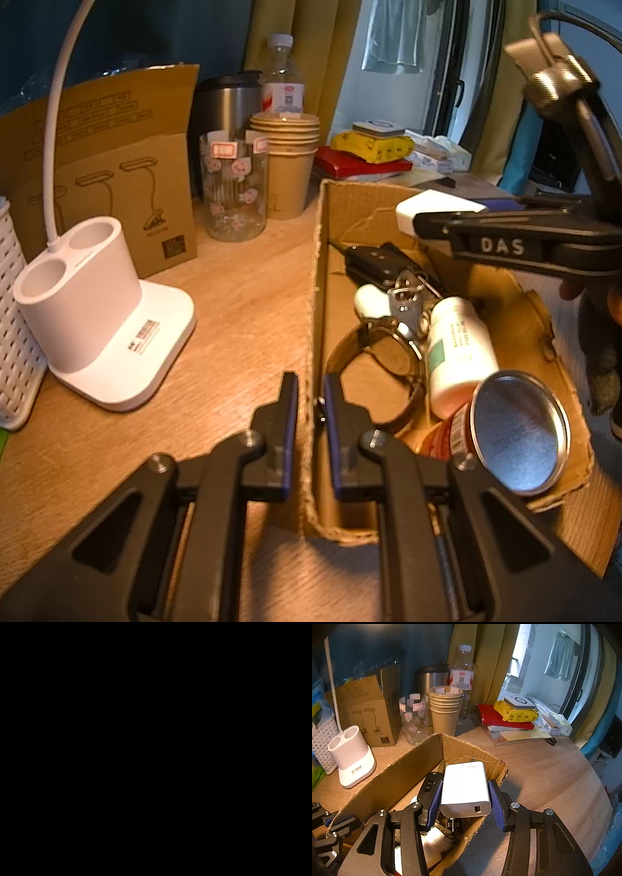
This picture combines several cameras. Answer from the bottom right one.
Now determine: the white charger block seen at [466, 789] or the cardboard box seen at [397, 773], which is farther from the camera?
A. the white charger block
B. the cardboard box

B.

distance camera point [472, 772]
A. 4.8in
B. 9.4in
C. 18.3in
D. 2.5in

A.

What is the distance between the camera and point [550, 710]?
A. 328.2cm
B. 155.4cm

B.

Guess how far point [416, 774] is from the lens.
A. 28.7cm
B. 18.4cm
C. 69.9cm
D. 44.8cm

B.

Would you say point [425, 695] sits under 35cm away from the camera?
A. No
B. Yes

B.

